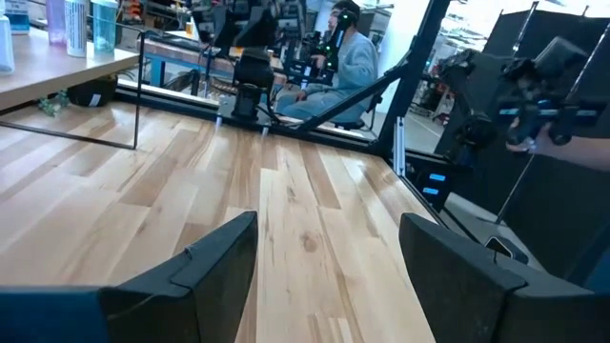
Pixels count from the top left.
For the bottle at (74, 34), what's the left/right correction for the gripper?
25.8cm to the left
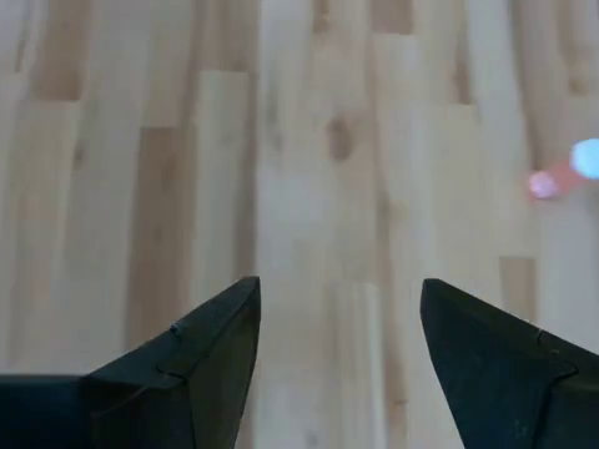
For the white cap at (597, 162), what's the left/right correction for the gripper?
17.8cm to the right
